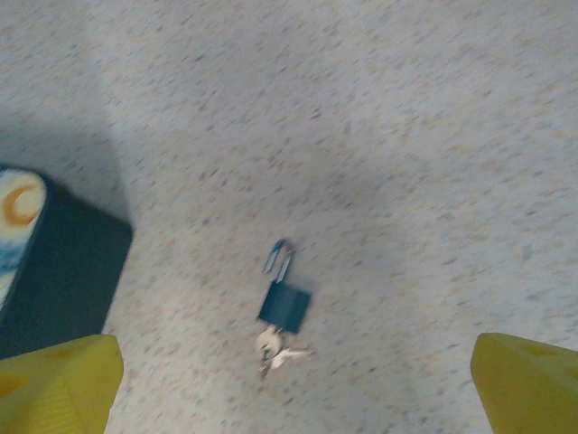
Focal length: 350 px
From this vantage point, how far off is the speckled table at 433,136?
a. 63.1cm
b. 13.5cm
c. 22.6cm
d. 37.8cm
Answer: c
Are the camera and the point at 425,363 separated by more than 10cm?
a. No
b. Yes
Answer: b
At what distance from the camera does the point at 423,204 appear?
a. 21.4cm
b. 10.7cm
Answer: a
How far is the speckled table at 433,136 located from the point at 345,140?
a. 5.6cm
b. 2.9cm
Answer: a
What depth does the camera see the point at 345,140 at?
a. 23.2cm
b. 35.7cm
Answer: a
How far into the scene is the point at 227,223, counting from the camera?
a. 36.8cm
b. 22.5cm
Answer: b
